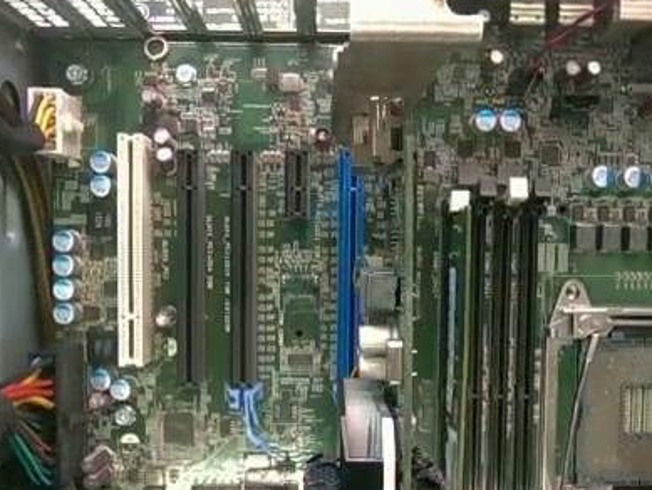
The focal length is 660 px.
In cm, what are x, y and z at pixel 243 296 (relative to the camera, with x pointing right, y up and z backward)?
(-3.1, -2.0, -25.0)

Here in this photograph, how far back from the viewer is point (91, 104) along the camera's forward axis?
10.08 inches

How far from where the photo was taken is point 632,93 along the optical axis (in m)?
0.26

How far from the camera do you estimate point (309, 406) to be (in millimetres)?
257

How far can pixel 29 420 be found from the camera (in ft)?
0.74

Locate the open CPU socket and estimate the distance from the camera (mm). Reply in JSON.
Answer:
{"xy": [639, 413], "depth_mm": 256}

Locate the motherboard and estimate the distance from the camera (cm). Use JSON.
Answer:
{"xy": [287, 304], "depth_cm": 25.7}

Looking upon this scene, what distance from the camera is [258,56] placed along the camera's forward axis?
25.8 cm

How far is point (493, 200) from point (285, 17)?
0.10 metres

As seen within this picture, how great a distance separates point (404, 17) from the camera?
116mm

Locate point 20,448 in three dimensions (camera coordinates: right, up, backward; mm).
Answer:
(-102, -68, -217)

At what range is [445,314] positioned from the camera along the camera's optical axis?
255mm

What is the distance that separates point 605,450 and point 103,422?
0.652ft

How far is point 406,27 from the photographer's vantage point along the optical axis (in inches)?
4.58

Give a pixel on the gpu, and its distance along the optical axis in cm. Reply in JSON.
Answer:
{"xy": [367, 489], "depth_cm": 12.7}

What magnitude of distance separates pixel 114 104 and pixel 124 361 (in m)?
0.10

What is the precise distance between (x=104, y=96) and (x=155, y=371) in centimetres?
10.8
